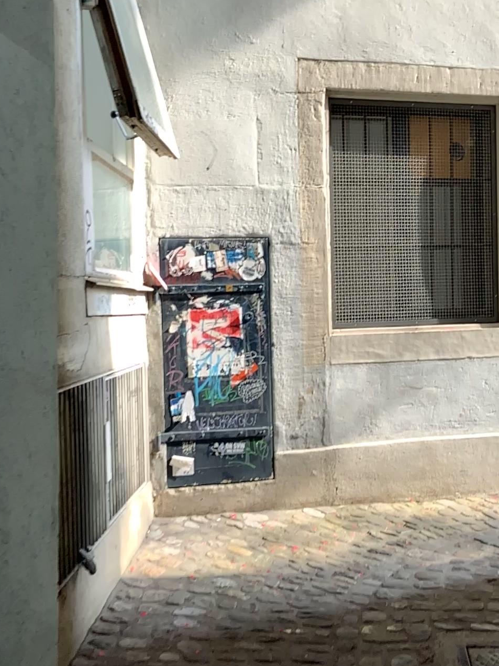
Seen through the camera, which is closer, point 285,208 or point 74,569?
point 74,569

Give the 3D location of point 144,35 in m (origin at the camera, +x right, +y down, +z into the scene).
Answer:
(-0.51, -1.46, 4.08)

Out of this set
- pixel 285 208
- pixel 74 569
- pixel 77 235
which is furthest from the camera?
pixel 285 208

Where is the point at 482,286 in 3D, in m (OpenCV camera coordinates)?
(1.32, -0.26, 4.79)

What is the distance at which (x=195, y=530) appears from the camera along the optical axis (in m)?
3.94

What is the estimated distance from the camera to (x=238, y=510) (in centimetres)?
420

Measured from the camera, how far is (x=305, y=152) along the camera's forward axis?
14.3 ft

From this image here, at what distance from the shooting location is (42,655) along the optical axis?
2.42 metres

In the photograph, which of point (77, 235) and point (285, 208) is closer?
point (77, 235)

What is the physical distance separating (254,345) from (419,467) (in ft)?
3.83

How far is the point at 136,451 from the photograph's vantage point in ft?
12.6

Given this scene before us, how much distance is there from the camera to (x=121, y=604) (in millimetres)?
3156

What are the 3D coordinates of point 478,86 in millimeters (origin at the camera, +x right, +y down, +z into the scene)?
(1269, -1368, 4675)

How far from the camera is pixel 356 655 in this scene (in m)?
2.79

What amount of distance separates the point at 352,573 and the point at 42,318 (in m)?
1.79

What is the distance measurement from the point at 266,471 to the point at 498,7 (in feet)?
9.44

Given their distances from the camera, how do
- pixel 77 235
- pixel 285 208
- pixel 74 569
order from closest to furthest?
pixel 74 569, pixel 77 235, pixel 285 208

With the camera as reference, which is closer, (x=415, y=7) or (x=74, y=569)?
(x=74, y=569)

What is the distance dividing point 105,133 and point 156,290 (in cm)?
94

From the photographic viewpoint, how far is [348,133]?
453 centimetres

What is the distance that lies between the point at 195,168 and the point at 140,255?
54 centimetres

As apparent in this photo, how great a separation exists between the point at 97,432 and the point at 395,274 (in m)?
2.13

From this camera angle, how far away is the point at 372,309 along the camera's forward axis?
4.59m
